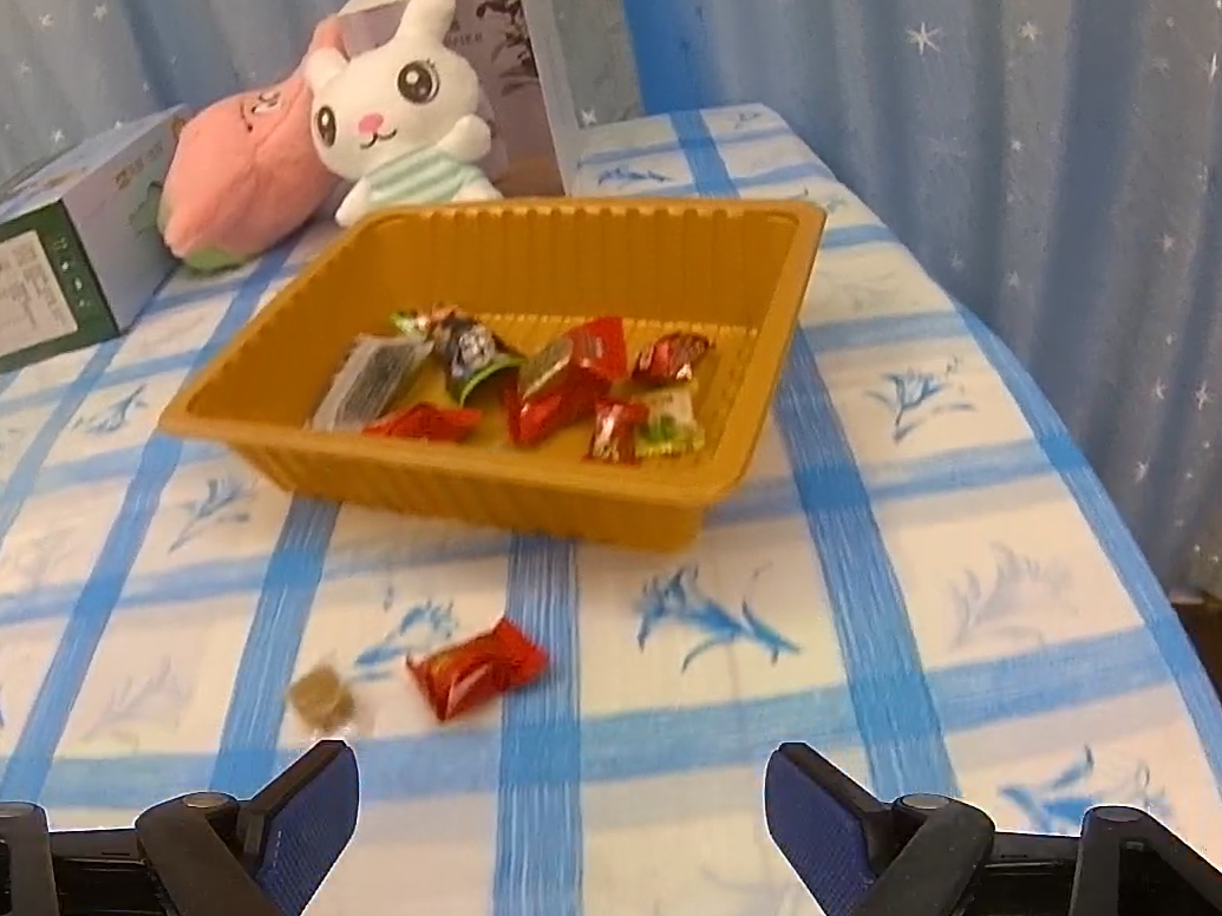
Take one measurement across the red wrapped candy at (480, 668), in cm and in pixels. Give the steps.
Actual span ≈ 4.6 cm
Opposite edges: (422, 695), (537, 642)
Span in pixels = √((537 - 422)² + (695 - 642)²) = 127 px
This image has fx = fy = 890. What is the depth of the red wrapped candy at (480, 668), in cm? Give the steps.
Depth = focal length × actual span / span in pixels = 890 × 4.6 / 127 = 32.2 cm
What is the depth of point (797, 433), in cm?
38.7
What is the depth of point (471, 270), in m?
0.492
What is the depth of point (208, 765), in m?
0.319
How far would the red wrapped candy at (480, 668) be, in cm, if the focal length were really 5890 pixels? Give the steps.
Depth = focal length × actual span / span in pixels = 5890 × 4.6 / 127 = 213.3 cm
